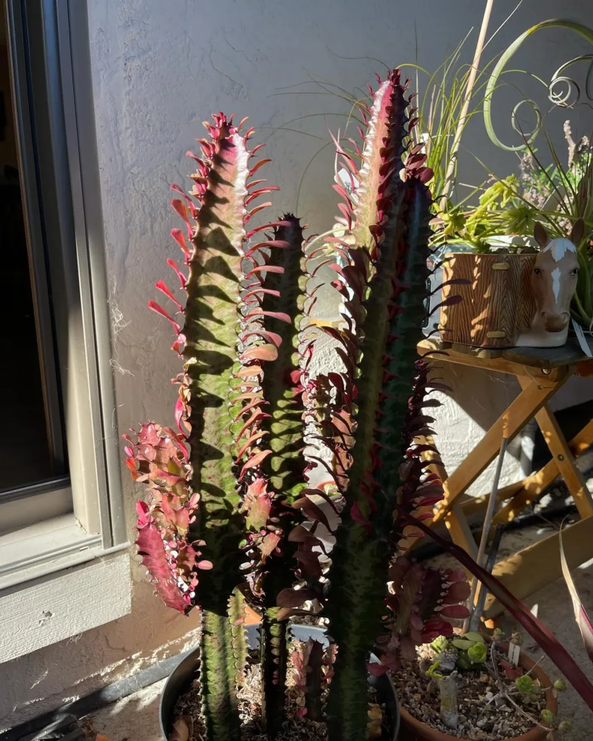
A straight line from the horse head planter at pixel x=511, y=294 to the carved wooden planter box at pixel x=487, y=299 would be 0.034 m long.
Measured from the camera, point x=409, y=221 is 0.795 m away.
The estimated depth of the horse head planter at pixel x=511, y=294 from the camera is 1.123 m.
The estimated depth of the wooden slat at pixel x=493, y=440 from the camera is 1.300 m.
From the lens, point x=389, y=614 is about 0.851 m away.
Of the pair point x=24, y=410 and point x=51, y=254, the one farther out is point x=24, y=410.
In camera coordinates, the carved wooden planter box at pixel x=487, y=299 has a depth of 1.118 m.
